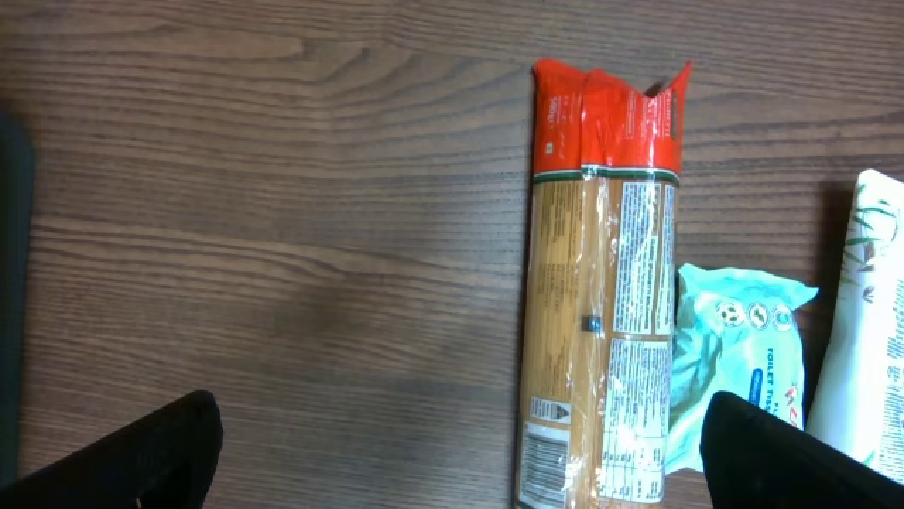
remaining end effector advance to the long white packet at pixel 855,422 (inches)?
3.9
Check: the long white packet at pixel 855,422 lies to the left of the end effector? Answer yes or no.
no
